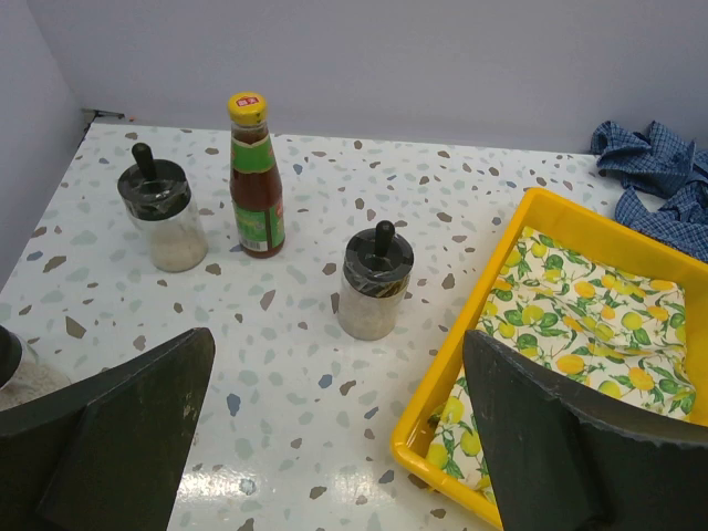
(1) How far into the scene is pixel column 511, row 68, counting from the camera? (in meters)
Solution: About 0.599 meters from the camera.
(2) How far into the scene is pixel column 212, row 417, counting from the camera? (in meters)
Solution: About 0.393 meters from the camera.
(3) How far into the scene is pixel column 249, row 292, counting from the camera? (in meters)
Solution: About 0.473 meters from the camera.
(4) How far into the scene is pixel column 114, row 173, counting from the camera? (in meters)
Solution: About 0.557 meters from the camera.
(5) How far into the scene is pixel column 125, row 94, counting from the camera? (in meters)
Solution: About 0.619 meters from the camera.
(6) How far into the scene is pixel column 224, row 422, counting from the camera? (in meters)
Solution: About 0.392 meters from the camera.
